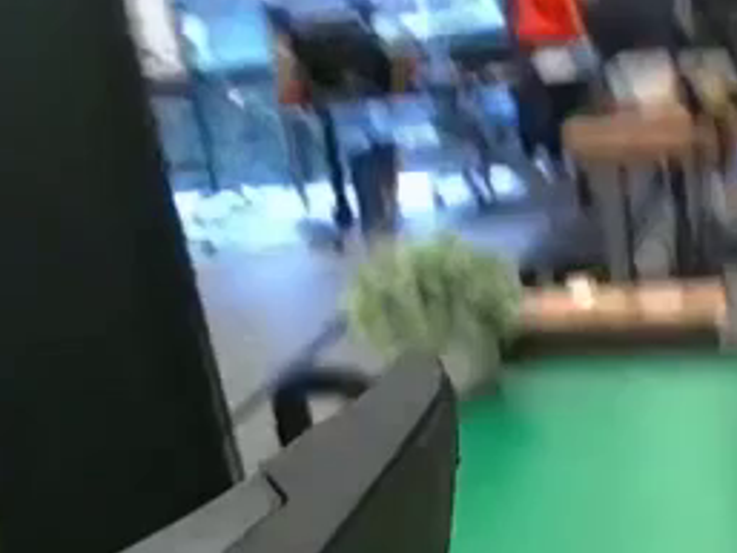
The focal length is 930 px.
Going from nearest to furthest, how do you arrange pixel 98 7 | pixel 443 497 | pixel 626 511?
pixel 443 497 < pixel 626 511 < pixel 98 7

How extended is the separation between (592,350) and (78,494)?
1.654 m

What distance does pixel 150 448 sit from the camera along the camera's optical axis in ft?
7.234

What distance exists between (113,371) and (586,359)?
146.4 centimetres

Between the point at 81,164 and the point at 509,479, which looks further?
the point at 81,164

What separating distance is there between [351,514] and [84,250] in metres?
2.008

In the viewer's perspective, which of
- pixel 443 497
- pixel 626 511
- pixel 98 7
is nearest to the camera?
pixel 443 497

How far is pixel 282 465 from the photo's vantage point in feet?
0.257

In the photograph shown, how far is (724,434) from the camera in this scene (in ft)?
2.193

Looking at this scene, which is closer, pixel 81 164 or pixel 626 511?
pixel 626 511

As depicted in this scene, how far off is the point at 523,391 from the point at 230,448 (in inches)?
60.28

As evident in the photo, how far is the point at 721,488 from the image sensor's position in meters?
0.598

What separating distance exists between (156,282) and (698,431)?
1.526 metres

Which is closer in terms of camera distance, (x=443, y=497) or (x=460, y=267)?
(x=443, y=497)

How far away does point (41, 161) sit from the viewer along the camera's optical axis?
1.906 m

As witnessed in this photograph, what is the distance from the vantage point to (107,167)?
1929mm

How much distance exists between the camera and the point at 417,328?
779 mm

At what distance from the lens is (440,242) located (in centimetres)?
78.9

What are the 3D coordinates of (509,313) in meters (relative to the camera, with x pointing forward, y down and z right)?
(0.804, 0.032, 0.123)

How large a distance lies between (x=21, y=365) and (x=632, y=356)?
1574mm

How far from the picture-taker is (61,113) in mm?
1873

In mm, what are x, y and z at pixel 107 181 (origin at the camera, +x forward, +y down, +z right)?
(1941, -188, -497)

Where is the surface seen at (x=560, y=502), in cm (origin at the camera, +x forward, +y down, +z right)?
(63.0, 15.5, 13.2)
